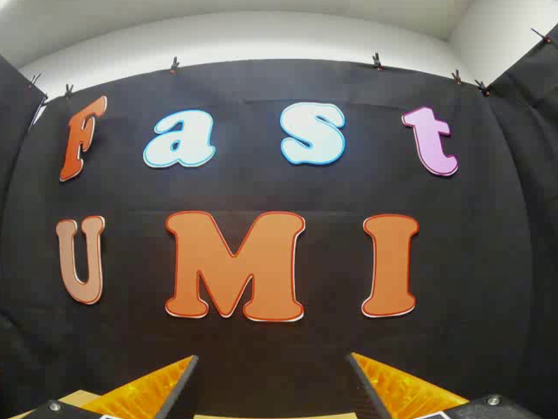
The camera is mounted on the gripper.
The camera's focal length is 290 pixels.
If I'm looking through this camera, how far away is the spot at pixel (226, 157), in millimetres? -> Its depth is about 716 millimetres.
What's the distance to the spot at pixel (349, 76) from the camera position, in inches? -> The depth is 31.7 inches.
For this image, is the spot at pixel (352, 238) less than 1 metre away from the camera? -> yes
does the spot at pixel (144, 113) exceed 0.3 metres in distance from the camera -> yes
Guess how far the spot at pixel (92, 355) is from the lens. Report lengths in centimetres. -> Maybe 57.5 centimetres.
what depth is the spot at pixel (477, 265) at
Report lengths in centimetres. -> It's about 66.9 centimetres away.
